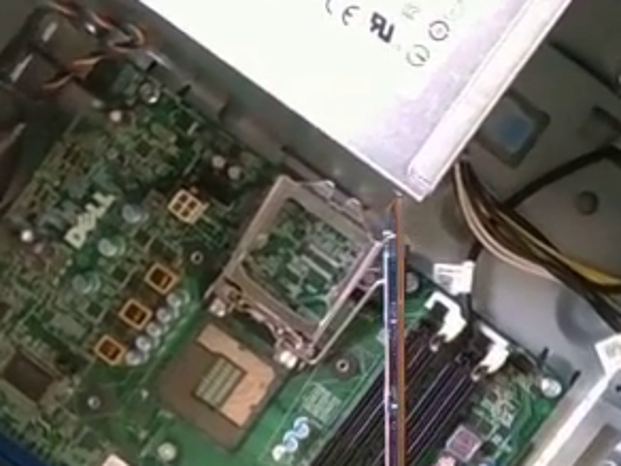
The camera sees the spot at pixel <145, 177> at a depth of 0.354 m.
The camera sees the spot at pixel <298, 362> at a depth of 0.344 m.
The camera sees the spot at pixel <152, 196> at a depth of 0.351 m.
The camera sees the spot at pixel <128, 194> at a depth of 0.353 m.
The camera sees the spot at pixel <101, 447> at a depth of 0.350 m.
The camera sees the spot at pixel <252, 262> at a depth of 0.348 m.
